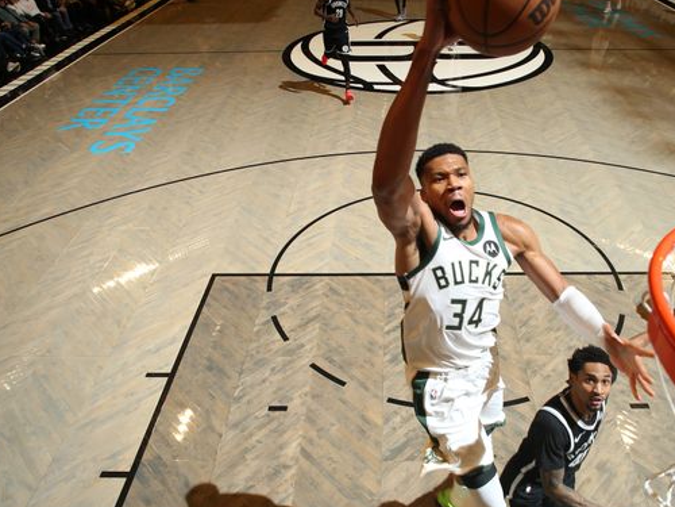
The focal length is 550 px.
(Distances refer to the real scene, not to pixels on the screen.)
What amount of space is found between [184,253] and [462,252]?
3.76 meters

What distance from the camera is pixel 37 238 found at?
19.4ft

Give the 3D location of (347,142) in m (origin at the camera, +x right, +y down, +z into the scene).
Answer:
(0.16, -1.43, 7.38)

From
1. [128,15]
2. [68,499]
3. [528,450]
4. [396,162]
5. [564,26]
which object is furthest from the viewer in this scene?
[128,15]

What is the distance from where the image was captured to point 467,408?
235 cm

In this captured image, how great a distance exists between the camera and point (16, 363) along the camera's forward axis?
14.5 ft

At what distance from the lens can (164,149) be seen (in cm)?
756

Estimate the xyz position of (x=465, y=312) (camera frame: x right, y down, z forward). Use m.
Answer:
(0.54, 0.25, 2.25)

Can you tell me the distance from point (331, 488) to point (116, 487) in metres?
1.30

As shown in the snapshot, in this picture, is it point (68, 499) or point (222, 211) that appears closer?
point (68, 499)

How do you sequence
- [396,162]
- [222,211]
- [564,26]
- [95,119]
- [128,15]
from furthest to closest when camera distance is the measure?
[128,15]
[564,26]
[95,119]
[222,211]
[396,162]

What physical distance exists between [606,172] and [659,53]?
555 cm

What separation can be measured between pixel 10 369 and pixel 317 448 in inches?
98.7

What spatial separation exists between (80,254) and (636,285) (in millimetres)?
5125

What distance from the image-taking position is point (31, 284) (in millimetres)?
5259

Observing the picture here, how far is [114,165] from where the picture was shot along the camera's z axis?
7.26 m

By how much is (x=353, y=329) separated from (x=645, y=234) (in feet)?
10.2

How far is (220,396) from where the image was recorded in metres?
3.86

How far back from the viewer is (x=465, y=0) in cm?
175

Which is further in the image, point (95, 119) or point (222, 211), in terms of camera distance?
point (95, 119)

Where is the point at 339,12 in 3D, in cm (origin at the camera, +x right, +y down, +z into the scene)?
(7, -337, 813)

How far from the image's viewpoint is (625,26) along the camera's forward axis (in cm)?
1189

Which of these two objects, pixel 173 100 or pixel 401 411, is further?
pixel 173 100
